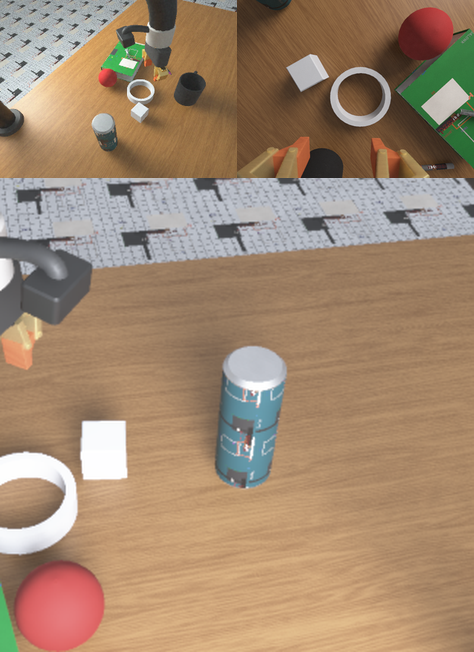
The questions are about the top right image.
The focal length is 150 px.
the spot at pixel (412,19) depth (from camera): 0.18 metres
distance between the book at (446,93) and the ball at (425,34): 0.10 metres
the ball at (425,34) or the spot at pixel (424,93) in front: The ball at (425,34)
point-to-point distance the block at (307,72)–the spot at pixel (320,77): 0.02 metres
